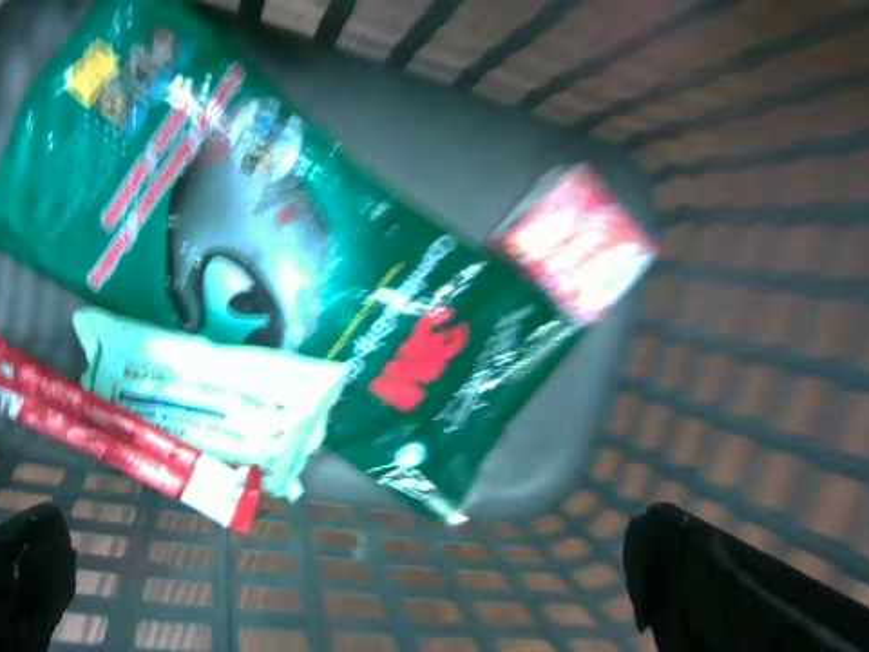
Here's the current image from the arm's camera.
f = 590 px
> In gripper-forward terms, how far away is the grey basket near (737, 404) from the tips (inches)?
6.5 inches
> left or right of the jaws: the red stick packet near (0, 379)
Left
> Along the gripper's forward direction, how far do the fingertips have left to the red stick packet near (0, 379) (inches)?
6.1 inches
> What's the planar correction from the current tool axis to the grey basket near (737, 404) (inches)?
Right: 7.2 inches / down: 3.3 inches
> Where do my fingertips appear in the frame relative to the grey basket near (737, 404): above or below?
Below
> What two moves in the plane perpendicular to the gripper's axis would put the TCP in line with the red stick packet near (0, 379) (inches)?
Left: 6.3 inches / down: 2.5 inches
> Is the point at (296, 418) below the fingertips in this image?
No
